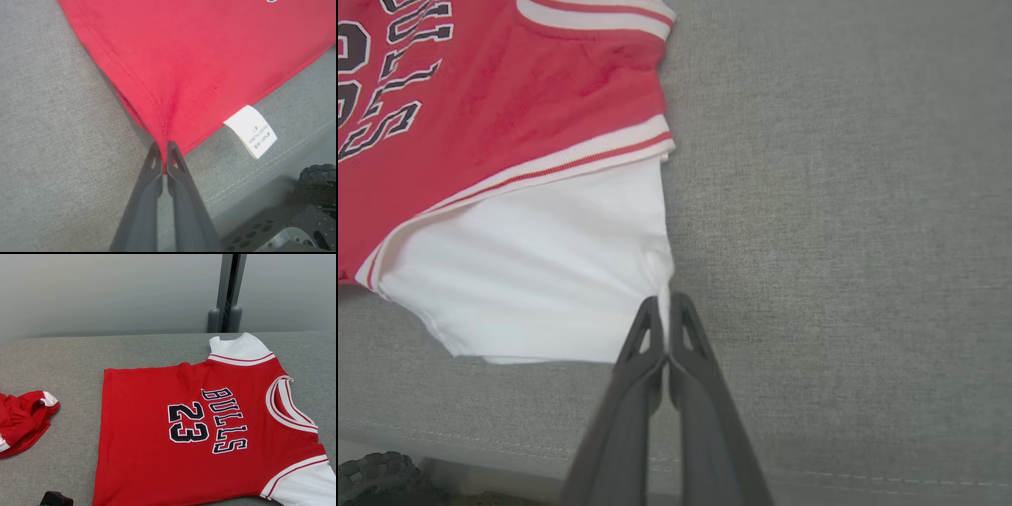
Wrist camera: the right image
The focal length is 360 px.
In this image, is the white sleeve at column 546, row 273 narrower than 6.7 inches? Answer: Yes.
